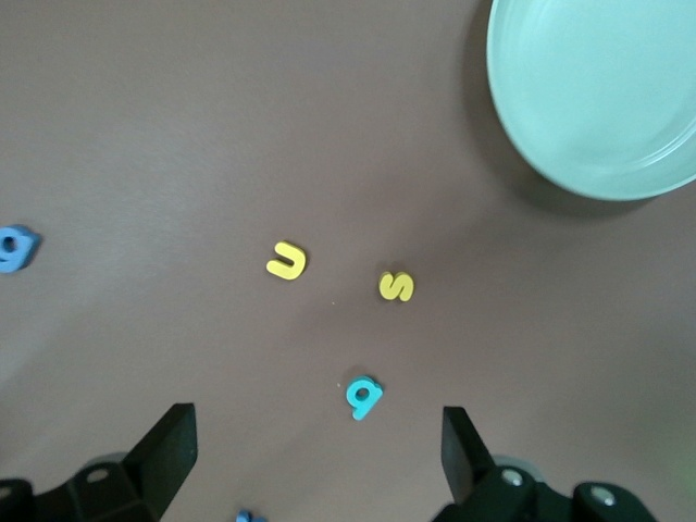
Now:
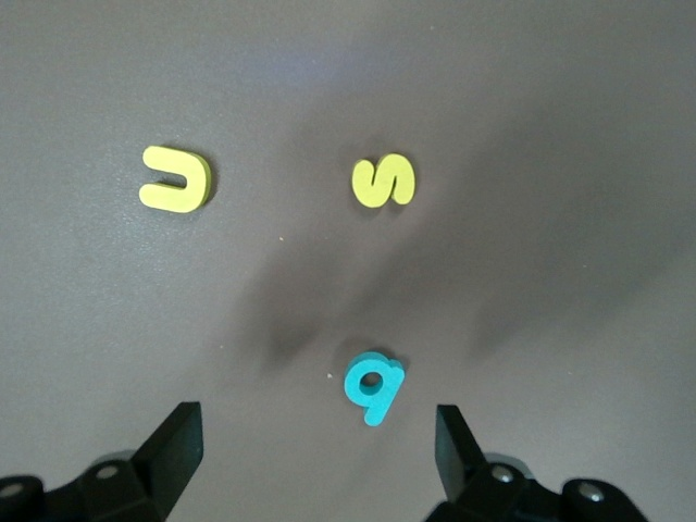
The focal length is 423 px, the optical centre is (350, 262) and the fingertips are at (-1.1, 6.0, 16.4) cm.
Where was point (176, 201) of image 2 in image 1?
[285, 272]
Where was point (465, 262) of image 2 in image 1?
[431, 337]
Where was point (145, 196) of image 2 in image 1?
[269, 266]
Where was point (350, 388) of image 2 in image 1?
[349, 394]
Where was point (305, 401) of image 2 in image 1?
[320, 397]
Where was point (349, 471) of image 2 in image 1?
[335, 445]
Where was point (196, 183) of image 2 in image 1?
[298, 265]
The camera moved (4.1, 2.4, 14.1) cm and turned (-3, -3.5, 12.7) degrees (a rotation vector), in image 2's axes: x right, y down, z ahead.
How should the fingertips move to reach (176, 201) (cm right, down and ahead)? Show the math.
In image 1: (285, 272)
Lens distortion: small
Corrected for the turn = (285, 272) rotated by (3, 3.5, -12.7) degrees = (312, 261)
Parallax in x = 312 - 176 = 136 px
Pixels from centre = 312 - 350 = -38 px
Depth = (focal length × move right - pixels from centre × move ahead) / parallax = (423 × 4.1 - (-38) × 14.1) / 136 = (1734.3 - (-535.8)) / 136 = 2270.1 / 136 = 16.7 cm
Right of the camera = (x - centre x) × depth / focal length = (176 - 350) × 16.7 / 423 = -6.9 cm
Down from the camera = (y - centre y) × depth / focal length = (201 - 262) × 16.7 / 423 = -2.4 cm
From the fingertips = (right, down, depth) - fingertips = (-6.9, -2.4, 16.7) - (-1.1, 6.0, 16.4) = (-5.8, -8.4, 0.3) cm
Between the fingers? no
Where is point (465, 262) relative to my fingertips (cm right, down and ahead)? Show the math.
In image 1: (431, 337)
Lens distortion: small
Corrected for the turn = (431, 337) rotated by (3, 3.5, -12.7) degrees = (470, 293)
Parallax in y = 293 - 262 = 31 px
Pixels from centre = 293 - 262 = 31 px
Depth = (focal length × move down - pixels from centre × move ahead) / parallax = (423 × 2.4 - 31 × 14.1) / 31 = (1015.2 - 437.1) / 31 = 578.1 / 31 = 18.6 cm
Right of the camera = (x - centre x) × depth / focal length = (465 - 350) × 18.6 / 423 = 5.1 cm
Down from the camera = (y - centre y) × depth / focal length = (262 - 262) × 18.6 / 423 = 0.0 cm
From the fingertips = (right, down, depth) - fingertips = (5.1, 0.0, 18.6) - (-1.1, 6.0, 16.4) = (6.2, -6.0, 2.2) cm
Between the fingers? no
